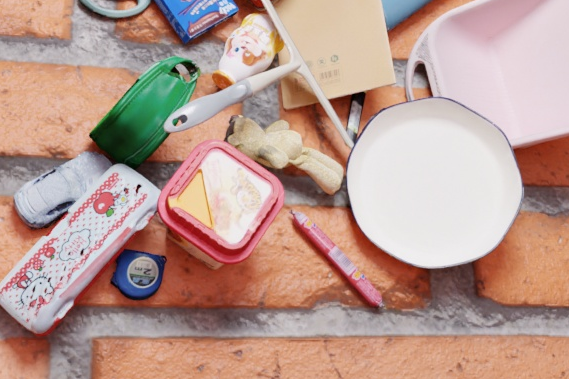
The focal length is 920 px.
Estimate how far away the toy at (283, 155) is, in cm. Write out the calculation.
Opposite edges: (228, 121), (343, 178)
True size ≈ 15.5 cm
Size in the image = √((343 − 228)² + (178 − 121)²) = 128 px
Distance = focal length × true size / size in the image = 920 × 15.5 / 128 = 111.4 cm
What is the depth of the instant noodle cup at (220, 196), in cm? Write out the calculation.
Opposite edges: (250, 158), (186, 250)
True size ≈ 12.5 cm
Size in the image = √((250 − 186)² + (250 − 158)²) = 112 px
Distance = focal length × true size / size in the image = 920 × 12.5 / 112 = 102.7 cm
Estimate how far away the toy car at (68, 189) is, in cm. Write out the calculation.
Opposite edges: (19, 216), (106, 157)
True size ≈ 12.1 cm
Size in the image = √((106 − 19)² + (216 − 157)²) = 105 px
Distance = focal length × true size / size in the image = 920 × 12.1 / 105 = 106.0 cm
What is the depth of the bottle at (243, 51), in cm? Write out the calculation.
Opposite edges: (212, 77), (283, 43)
True size ≈ 9.9 cm
Size in the image = √((283 − 212)² + (77 − 43)²) = 79 px
Distance = focal length × true size / size in the image = 920 × 9.9 / 79 = 115.3 cm
